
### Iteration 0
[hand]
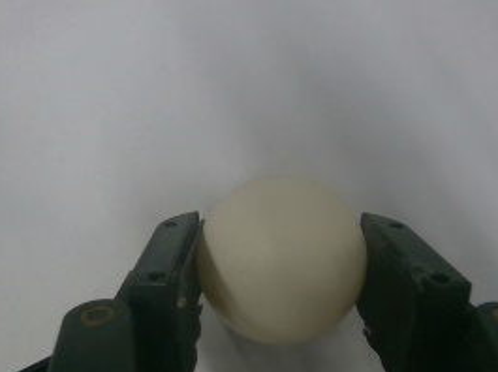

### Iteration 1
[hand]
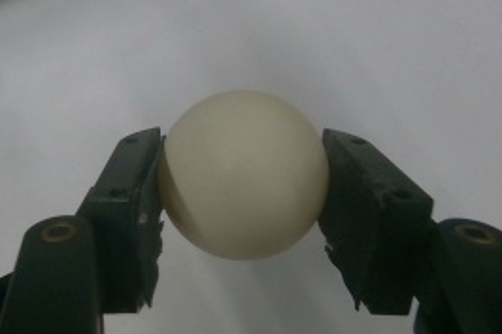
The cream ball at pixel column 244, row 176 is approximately 3.3cm in width.
